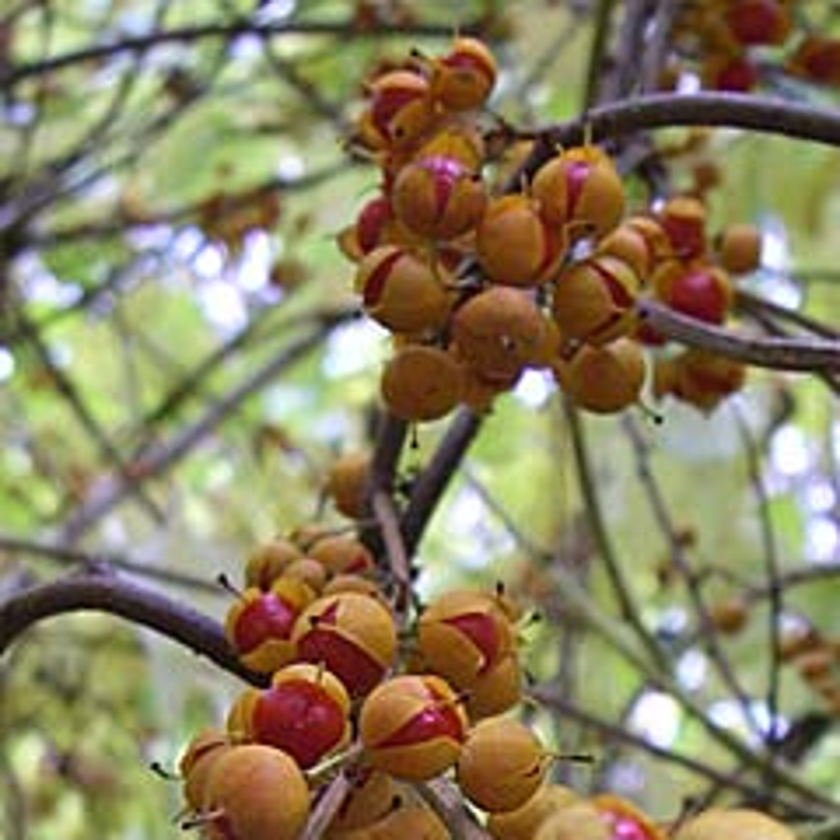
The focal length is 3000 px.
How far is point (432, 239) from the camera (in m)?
0.284
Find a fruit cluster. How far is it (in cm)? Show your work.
Pixel: (523, 257)
Edge pixels: (358, 141), (740, 383)
Size in the image = sqrt((740 - 358)^2 + (383 - 141)^2) = 452 px
Actual size ≈ 4.3 cm
Distance = focal length * actual size / size in the image = 3000 * 4.3 / 452 = 28.5 cm
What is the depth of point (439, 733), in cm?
23.7
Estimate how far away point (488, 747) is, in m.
0.240
